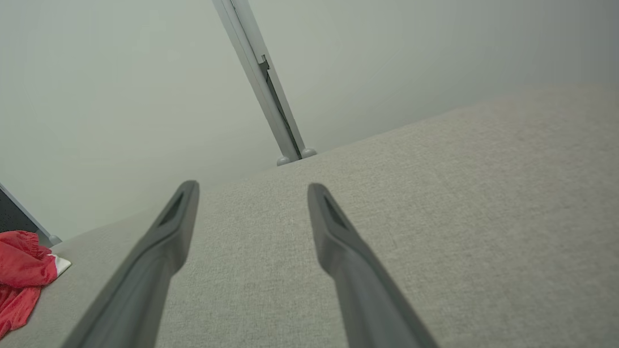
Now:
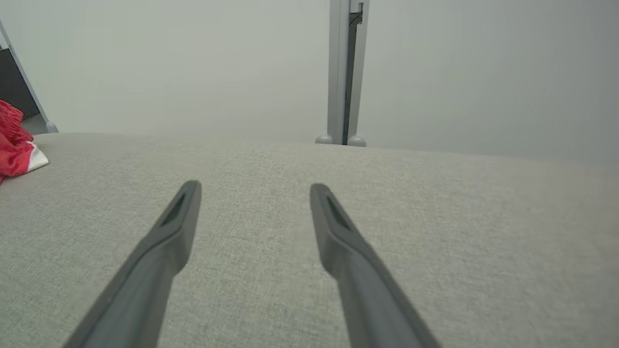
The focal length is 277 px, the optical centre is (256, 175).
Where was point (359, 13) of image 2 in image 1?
[265, 62]
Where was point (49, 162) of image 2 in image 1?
[71, 263]
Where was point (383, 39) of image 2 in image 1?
[290, 73]
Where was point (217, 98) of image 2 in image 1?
[186, 162]
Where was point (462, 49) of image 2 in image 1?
[349, 59]
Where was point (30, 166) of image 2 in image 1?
[59, 271]
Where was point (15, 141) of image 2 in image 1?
[39, 258]
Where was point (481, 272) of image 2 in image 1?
[365, 217]
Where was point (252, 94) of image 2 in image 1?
[212, 148]
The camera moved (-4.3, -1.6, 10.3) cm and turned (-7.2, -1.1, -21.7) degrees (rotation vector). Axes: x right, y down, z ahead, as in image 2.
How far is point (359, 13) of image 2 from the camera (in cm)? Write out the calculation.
Same point in image 1: (265, 62)
Lens distortion: small
Without the rotation = (265, 62) rotated by (7.2, 1.1, 21.7) degrees = (321, 33)
Shift in x = 321 - 359 = -38 px
Pixels from centre = 321 - 256 = 65 px
Depth = (focal length * move right - pixels from centre * move ahead) / shift = (277 * (-4.3) - 65 * 10.3) / (-38) = (-1191.1 - 669.5) / (-38) = -1860.6 / (-38) = 49.0 cm
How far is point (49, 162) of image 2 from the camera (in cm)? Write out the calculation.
Same point in image 1: (71, 263)
Lens distortion: small
Without the rotation = (71, 263) rotated by (7.2, 1.1, 21.7) degrees = (69, 155)
Shift in x = 69 - 49 = 20 px
Pixels from centre = 69 - 256 = -187 px
Depth = (focal length * move right - pixels from centre * move ahead) / shift = (277 * (-4.3) - (-187) * 10.3) / 20 = (-1191.1 - (-1926.1)) / 20 = 735 / 20 = 36.8 cm
